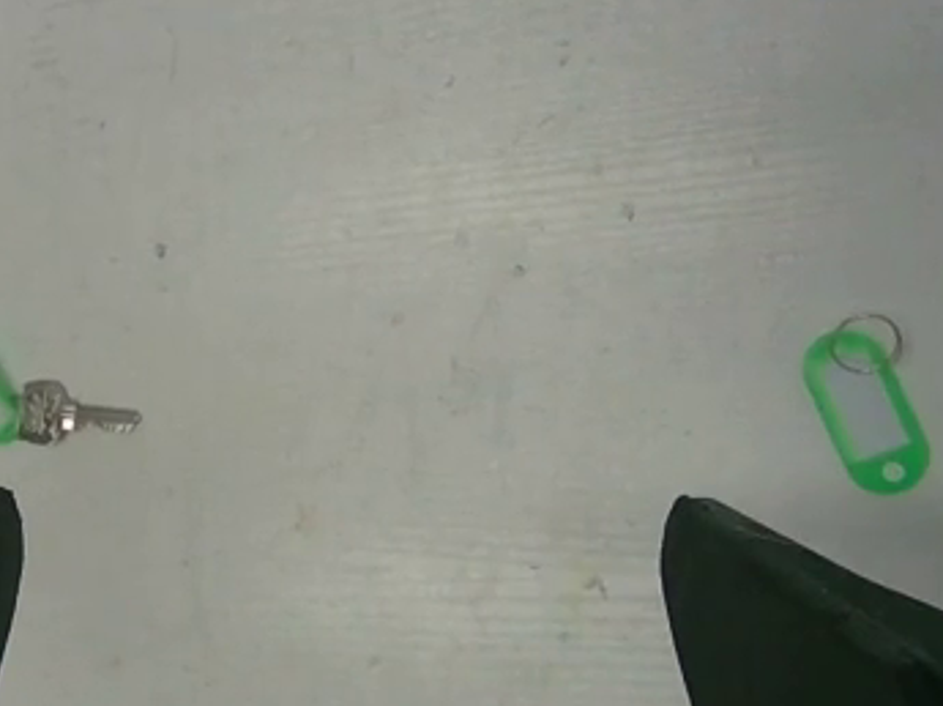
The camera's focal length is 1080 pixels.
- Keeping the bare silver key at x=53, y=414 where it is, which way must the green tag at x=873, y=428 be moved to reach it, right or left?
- left
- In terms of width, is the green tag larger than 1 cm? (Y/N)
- Y
